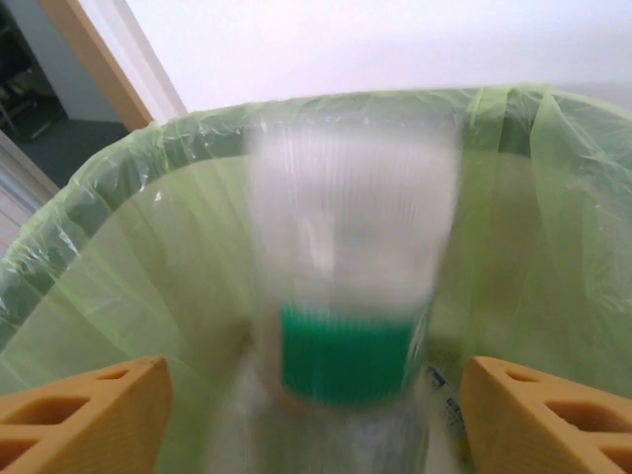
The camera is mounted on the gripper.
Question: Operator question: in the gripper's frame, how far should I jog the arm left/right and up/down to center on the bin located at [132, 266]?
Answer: left 9.8 cm, then down 3.5 cm

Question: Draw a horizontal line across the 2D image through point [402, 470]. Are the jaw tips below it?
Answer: no

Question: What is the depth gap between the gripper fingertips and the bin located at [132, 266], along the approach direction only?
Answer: about 10.6 cm

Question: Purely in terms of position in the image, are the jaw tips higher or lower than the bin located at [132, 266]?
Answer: lower

